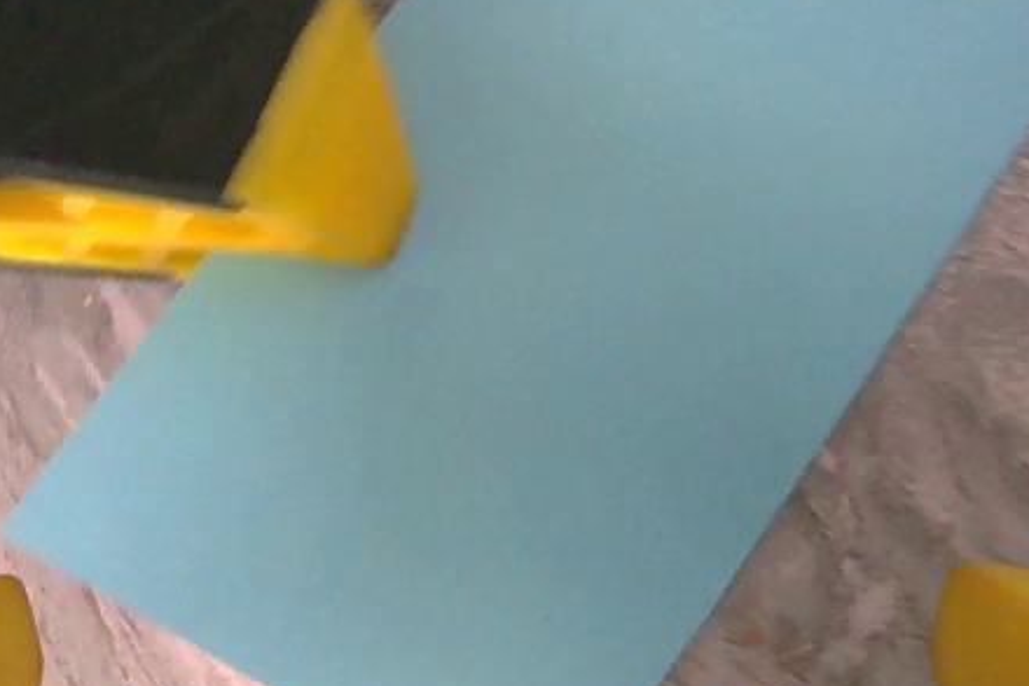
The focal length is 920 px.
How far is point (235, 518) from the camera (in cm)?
14.8
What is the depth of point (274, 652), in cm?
14.8
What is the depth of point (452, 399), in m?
0.15
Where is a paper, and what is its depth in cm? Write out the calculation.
Pixel: (663, 247)
Edges: (387, 20), (881, 354)
Span in the image = sqrt((881 - 387)**2 + (354 - 20)**2) = 596 px
Actual span ~ 10.0 cm
Depth = focal length * actual span / span in the image = 920 * 10.0 / 596 = 15.4 cm
